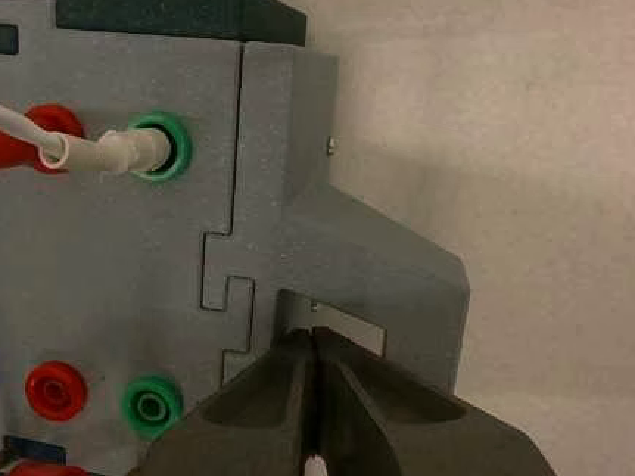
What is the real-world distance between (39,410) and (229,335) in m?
0.049

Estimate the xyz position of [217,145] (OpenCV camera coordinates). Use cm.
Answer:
(-1.9, -1.8, 11.8)

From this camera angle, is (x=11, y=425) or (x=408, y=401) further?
(x=11, y=425)

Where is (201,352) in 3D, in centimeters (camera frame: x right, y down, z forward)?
(-2.5, 2.4, 13.0)

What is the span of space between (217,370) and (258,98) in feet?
0.187

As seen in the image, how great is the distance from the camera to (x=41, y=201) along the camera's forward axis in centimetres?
12.6

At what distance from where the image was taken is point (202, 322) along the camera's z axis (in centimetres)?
12.8

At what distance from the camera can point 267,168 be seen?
0.118 m

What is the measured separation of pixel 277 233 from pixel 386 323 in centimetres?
2.7

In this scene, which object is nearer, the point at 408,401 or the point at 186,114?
the point at 408,401

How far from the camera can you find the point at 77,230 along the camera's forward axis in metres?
0.127

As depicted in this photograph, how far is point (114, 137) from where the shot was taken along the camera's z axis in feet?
0.348

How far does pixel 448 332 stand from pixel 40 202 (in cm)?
8.6

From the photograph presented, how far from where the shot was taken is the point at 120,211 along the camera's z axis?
0.408ft

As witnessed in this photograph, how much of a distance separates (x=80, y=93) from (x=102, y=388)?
64 millimetres

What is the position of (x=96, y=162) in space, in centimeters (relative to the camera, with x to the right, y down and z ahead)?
(-3.7, -1.2, 10.2)

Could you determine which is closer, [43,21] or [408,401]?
[408,401]

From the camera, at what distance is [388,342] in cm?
12.4

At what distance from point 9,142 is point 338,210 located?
6.4 cm

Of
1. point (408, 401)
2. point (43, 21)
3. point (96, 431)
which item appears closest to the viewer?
point (408, 401)

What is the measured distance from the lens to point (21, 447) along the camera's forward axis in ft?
0.471

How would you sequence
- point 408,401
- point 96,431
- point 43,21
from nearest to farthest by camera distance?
1. point 408,401
2. point 43,21
3. point 96,431

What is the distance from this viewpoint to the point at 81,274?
0.129m
